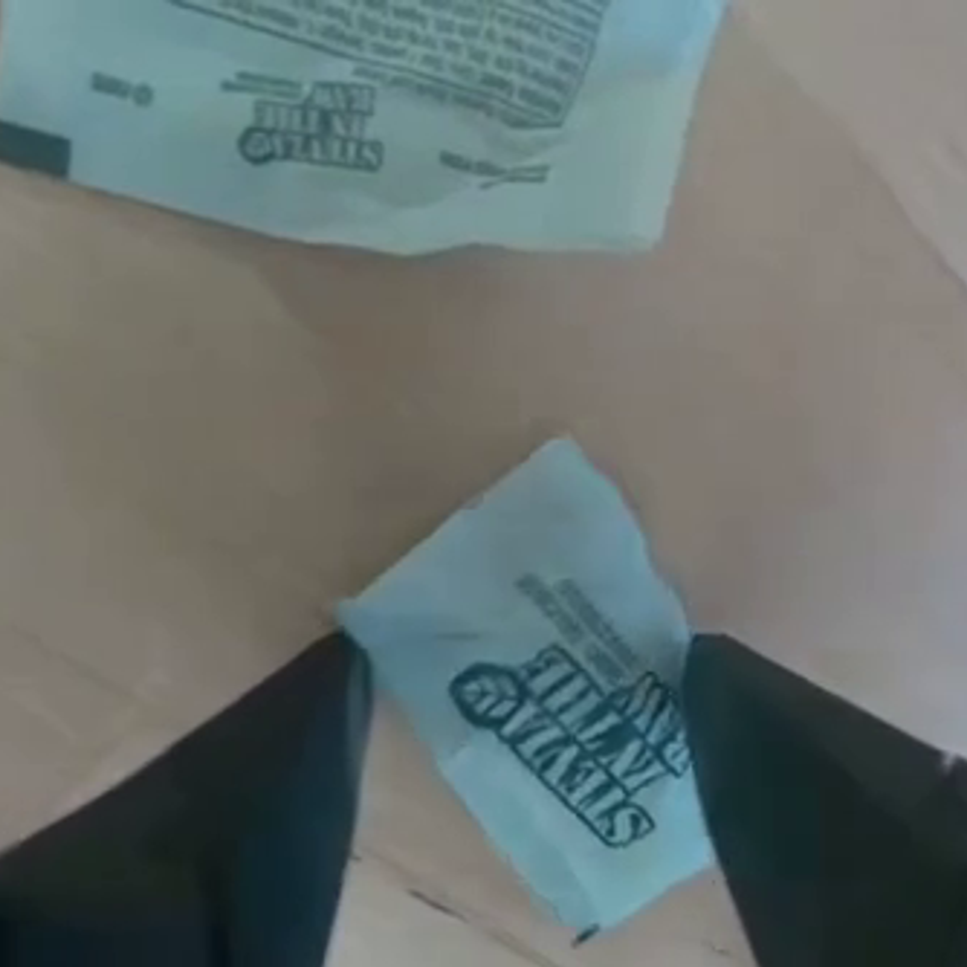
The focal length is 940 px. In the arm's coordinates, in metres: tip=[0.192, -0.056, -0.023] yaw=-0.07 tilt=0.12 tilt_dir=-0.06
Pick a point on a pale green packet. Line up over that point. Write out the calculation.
Pale green packet: at (383, 125)
Where the gripper would land: (529, 680)
Offset right in the picture ≈ -0.017 m
Offset up in the picture ≈ 0.059 m
Picture right, in the arm's axes = (cos(yaw), sin(yaw)) = (cos(-0.07), sin(-0.07)) = (0.998, -0.070)
Picture up, in the arm's axes = (-sin(yaw), cos(yaw)) = (0.070, 0.998)
Move = offset right × picture right + offset up × picture up = -0.017 × (0.998, -0.070) + 0.059 × (0.070, 0.998) = (-0.013, 0.060) m
Goal = tip + move = (0.192, -0.056) + (-0.013, 0.060) = (0.179, 0.004) m
Distance to move = √((-0.013)² + 0.060²) = 0.061 m
Lined up before the move (within 0.02 m)? 0.061 ≥ 0.02, so no
